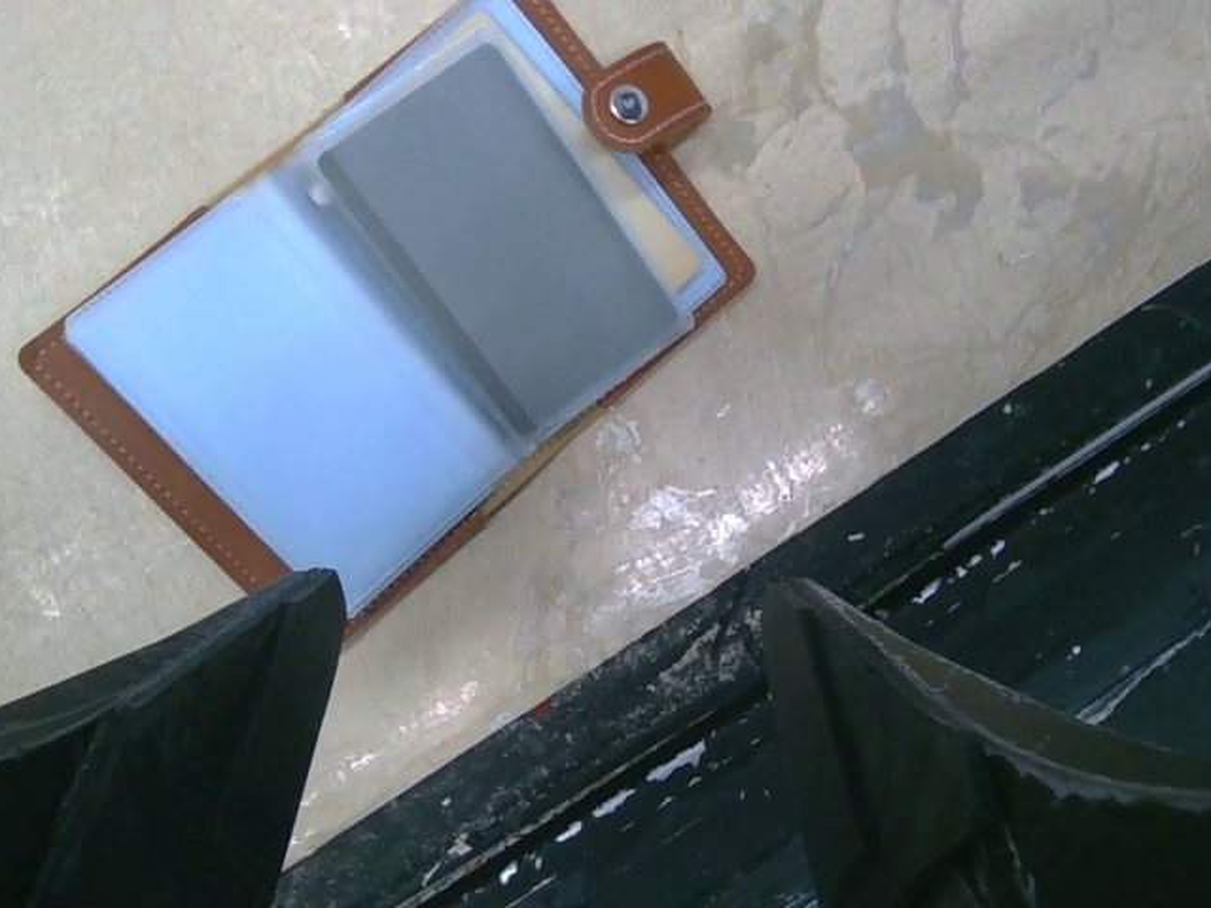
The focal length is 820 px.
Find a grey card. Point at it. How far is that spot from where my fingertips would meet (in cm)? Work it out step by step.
Where the fingertips would meet: pixel (549, 595), depth ≈ 14.8 cm
Grey card: pixel (460, 184), depth ≈ 20.4 cm
Ahead = object depth − fingertip depth = 20.4 − 14.8 = 5.6 cm
Right of the fingertips ≈ -2.5 cm
Down from the fingertips ≈ -9.4 cm
Total distance = √(ahead² + right² + down²) = √(5.6² + (-2.5)² + (-9.4)²) = 11.2 cm
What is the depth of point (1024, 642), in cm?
24.9
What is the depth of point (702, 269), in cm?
21.9
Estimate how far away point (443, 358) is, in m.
0.21
